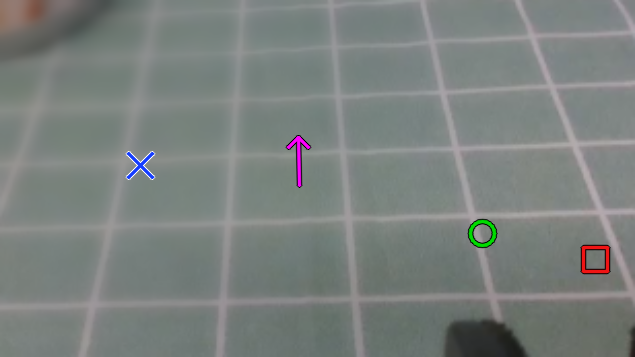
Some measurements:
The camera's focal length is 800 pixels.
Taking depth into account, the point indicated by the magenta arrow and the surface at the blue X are seven centimetres apart.
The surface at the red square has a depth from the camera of thirty centimetres.
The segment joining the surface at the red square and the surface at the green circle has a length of four centimetres.
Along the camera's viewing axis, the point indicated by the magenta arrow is thirty-six centimetres out.
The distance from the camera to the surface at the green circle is thirty-one centimetres.
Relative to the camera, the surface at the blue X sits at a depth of thirty-five centimetres.
